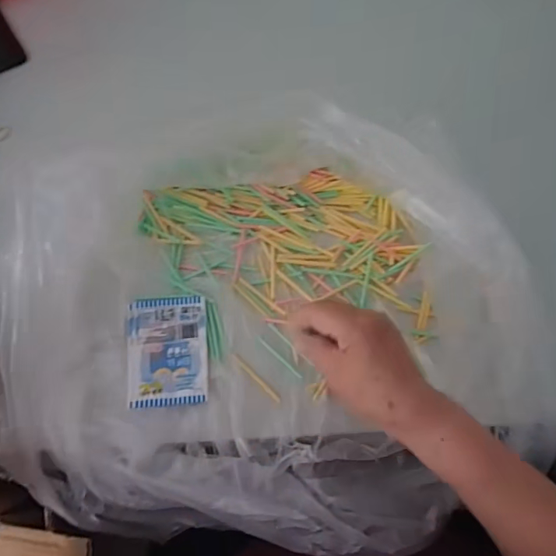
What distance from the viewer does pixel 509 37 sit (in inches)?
27.26

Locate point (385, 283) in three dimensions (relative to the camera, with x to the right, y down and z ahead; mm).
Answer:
(108, 7, 462)

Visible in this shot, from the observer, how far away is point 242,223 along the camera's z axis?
0.490 m

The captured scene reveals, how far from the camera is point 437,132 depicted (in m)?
0.804

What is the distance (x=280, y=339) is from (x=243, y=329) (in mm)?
38

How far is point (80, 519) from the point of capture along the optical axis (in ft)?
1.320

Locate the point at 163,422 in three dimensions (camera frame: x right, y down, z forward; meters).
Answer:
(-0.105, 0.133, 0.406)

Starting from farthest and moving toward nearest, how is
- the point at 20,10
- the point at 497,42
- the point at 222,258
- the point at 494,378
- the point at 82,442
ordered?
1. the point at 497,42
2. the point at 20,10
3. the point at 222,258
4. the point at 494,378
5. the point at 82,442

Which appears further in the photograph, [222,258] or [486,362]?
[222,258]

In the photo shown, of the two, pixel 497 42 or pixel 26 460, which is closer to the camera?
pixel 26 460

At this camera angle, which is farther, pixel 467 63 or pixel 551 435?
pixel 467 63

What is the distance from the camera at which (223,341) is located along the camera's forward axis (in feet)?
1.442

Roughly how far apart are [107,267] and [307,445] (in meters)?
0.254

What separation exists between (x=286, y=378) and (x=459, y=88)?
60.5 cm

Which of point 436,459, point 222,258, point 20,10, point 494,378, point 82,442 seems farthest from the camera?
point 20,10

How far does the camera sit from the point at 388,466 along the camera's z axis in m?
0.409

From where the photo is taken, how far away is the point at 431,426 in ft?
1.059

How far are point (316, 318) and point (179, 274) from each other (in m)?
0.170

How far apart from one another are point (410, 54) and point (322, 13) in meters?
0.171

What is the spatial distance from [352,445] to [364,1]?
725 mm

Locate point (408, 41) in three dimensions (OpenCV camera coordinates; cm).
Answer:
(21.7, -39.5, 77.1)

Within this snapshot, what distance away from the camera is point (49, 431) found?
0.370 m

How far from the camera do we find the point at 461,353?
0.428 meters
